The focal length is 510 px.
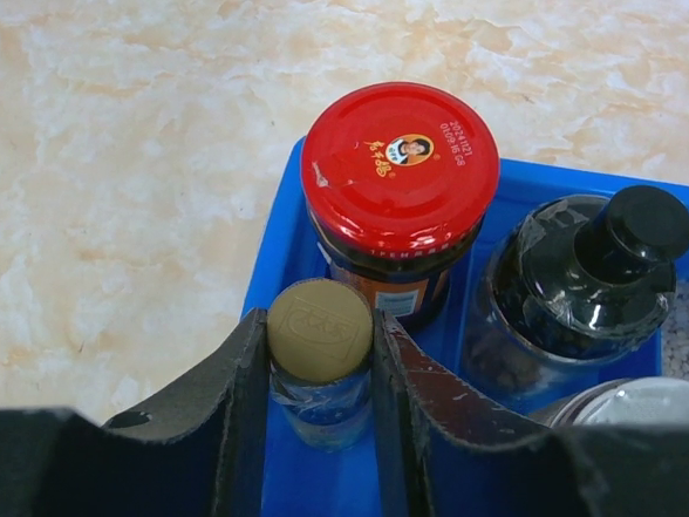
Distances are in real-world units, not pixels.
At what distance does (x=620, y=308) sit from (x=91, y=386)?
0.875 feet

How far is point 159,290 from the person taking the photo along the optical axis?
0.303 m

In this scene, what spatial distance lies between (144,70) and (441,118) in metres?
0.285

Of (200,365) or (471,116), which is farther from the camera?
(471,116)

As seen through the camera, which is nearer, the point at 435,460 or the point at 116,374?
the point at 435,460

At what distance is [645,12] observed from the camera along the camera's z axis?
374 millimetres

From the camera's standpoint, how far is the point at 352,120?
0.174m

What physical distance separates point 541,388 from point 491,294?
0.222 ft

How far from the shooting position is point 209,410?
0.243ft

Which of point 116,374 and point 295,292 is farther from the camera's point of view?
point 116,374

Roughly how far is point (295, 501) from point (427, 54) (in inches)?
11.92

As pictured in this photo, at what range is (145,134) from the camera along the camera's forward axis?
348mm

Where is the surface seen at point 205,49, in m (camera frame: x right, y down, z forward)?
(-0.105, -0.157, 0.375)

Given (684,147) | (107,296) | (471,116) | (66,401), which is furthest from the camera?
(684,147)

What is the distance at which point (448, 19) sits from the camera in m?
0.377

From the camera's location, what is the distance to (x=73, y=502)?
0.103 feet

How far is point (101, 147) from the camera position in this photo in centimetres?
34.5

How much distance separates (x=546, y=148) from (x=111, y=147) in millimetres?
293

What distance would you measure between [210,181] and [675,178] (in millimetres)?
295

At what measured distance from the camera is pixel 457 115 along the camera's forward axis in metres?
0.171

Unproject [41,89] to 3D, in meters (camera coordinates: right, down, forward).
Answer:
(-0.227, -0.127, 0.366)

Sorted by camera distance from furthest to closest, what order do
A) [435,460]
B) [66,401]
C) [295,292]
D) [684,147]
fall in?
[684,147] > [66,401] > [295,292] > [435,460]

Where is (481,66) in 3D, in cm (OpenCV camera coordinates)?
(9.6, -13.5, 36.0)
